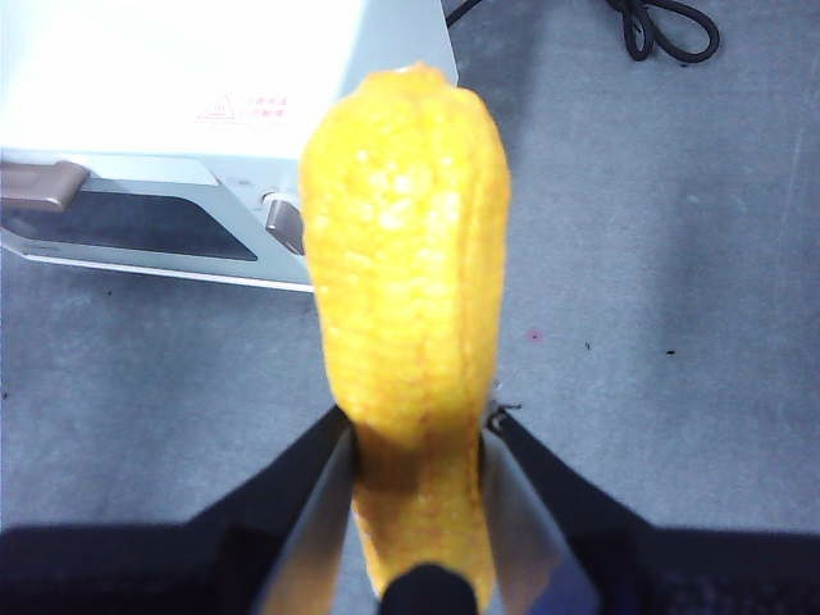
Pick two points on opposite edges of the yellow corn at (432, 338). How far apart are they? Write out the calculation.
Real span ≈ 3.3 cm
Edge pixels: (322, 338), (496, 338)
Span in pixels = 496 - 322 = 174 px
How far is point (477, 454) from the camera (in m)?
0.115
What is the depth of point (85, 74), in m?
0.318
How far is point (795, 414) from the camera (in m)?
0.367
